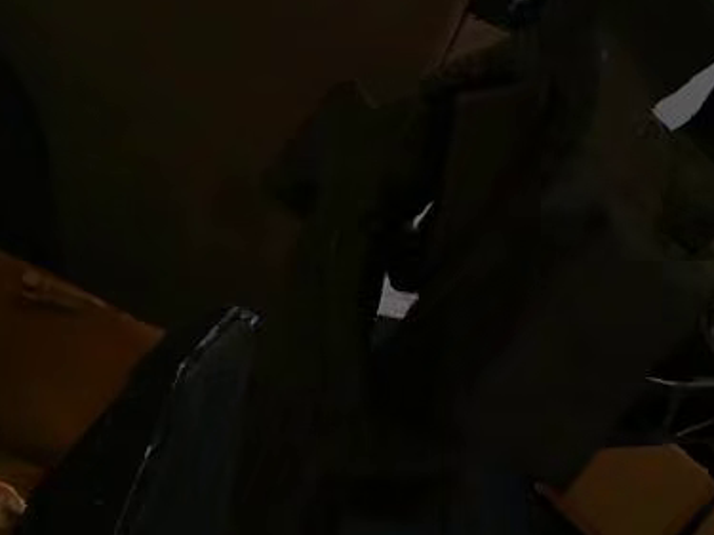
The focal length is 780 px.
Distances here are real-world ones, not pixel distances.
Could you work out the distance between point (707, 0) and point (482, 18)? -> They're about 59.9 centimetres apart.
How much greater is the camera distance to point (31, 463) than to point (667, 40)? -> by 48.3 centimetres
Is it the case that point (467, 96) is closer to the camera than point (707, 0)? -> No
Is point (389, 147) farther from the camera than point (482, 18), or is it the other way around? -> I think point (482, 18).
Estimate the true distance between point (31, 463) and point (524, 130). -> Around 57.0 centimetres, point to point.
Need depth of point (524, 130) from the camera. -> Roughly 13.3 centimetres from the viewpoint.
